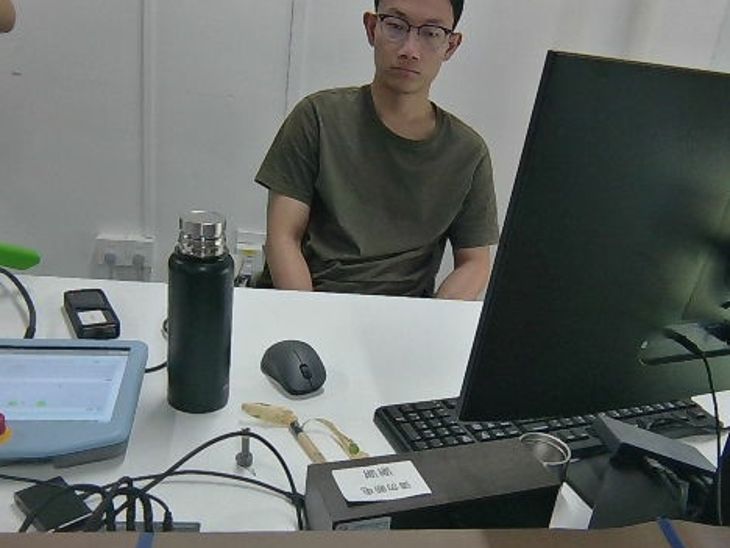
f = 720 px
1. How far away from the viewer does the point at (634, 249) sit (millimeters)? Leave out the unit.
599
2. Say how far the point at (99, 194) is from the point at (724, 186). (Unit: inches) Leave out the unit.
81.2
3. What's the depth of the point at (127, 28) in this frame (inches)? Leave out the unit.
85.0
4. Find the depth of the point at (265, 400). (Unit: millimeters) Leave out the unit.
878
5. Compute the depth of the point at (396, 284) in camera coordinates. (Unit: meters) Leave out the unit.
1.527
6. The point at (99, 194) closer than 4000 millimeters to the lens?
yes
